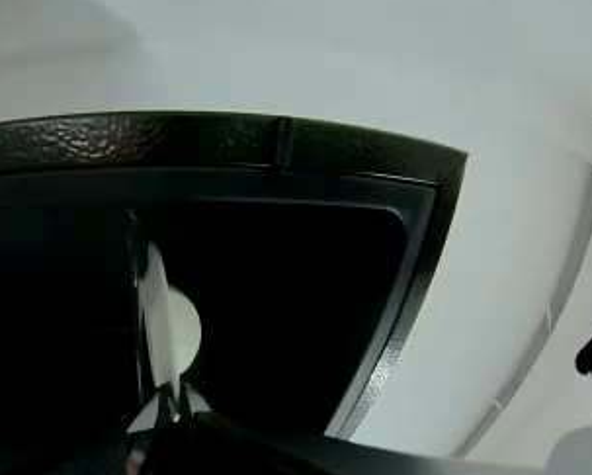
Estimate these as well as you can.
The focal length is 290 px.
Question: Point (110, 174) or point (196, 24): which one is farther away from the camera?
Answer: point (196, 24)

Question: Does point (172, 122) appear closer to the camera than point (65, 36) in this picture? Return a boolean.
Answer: true

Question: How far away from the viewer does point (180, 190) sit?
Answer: about 10.4 cm

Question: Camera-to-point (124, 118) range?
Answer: about 8.9 cm

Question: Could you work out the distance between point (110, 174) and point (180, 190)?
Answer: about 2.7 cm

